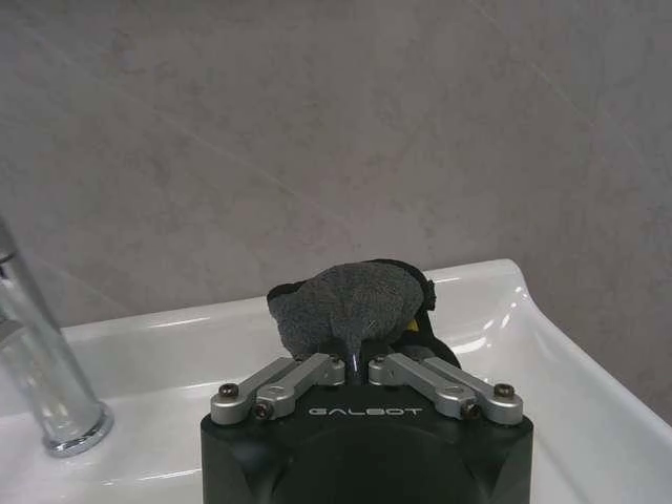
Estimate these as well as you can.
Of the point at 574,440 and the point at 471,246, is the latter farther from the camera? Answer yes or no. yes
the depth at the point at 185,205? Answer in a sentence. The camera's distance to the point at 185,205 comes out to 0.346 meters.
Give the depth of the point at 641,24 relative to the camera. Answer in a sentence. The point at 641,24 appears at a camera distance of 0.336 meters.
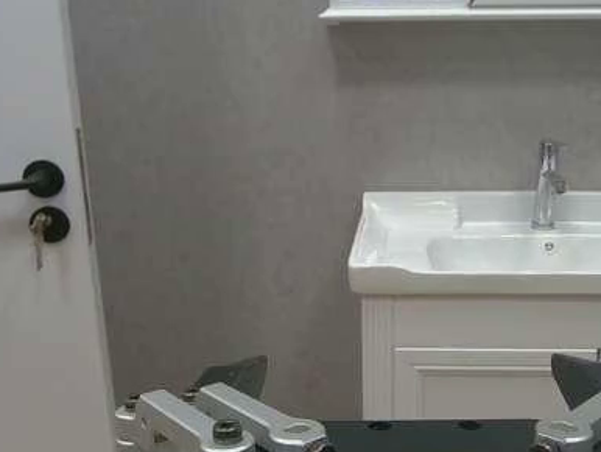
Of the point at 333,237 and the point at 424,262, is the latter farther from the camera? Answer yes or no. no
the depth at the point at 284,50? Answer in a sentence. The camera's distance to the point at 284,50 comes out to 1.355 meters.
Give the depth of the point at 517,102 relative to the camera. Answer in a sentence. The point at 517,102 appears at a camera distance of 1.297 meters.
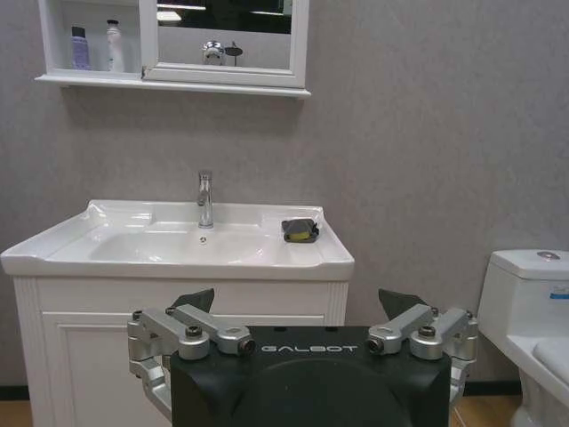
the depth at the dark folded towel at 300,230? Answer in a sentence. The camera's distance to the dark folded towel at 300,230 comes out to 1.074 meters.
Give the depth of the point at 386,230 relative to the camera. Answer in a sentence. The point at 386,230 appears at a camera distance of 1.305 meters.
